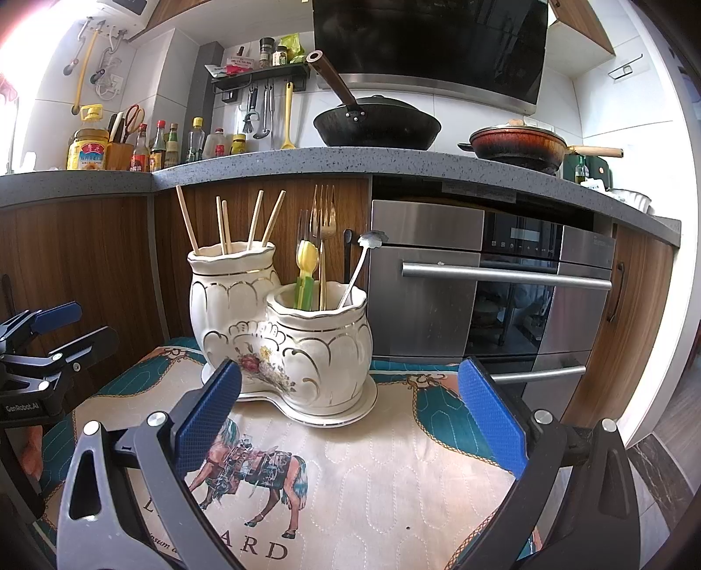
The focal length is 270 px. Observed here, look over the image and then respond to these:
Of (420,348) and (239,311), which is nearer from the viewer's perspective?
(239,311)

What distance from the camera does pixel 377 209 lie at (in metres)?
0.44

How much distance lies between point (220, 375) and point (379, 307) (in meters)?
0.41

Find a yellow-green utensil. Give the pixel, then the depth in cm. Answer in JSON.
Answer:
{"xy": [307, 272], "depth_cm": 24.0}

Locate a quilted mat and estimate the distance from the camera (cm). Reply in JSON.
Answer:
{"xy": [373, 474], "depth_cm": 17.1}

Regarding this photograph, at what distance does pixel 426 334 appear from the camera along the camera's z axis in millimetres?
492

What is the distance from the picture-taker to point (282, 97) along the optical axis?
2.795 ft

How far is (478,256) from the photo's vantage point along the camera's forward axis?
17.40 inches

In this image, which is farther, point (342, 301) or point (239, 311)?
point (342, 301)

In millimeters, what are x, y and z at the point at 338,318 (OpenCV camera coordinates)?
(-6, 21, 189)

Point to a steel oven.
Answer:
(504, 285)

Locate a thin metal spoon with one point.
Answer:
(362, 263)

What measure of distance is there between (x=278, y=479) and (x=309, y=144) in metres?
1.04

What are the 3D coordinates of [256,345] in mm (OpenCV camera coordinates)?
(-74, 47, 208)

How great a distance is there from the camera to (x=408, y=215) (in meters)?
0.44

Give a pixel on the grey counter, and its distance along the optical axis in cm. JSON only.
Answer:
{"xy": [373, 158], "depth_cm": 38.8}

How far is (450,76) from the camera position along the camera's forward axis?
28.68 inches

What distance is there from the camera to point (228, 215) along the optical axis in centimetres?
46.1

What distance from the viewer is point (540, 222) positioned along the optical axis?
1.353 ft

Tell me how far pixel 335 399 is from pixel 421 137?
66.8 cm

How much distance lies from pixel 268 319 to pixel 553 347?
0.61 metres

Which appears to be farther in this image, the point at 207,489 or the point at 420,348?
the point at 420,348

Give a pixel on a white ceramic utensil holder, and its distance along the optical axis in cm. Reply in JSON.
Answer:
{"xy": [281, 333], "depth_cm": 19.6}
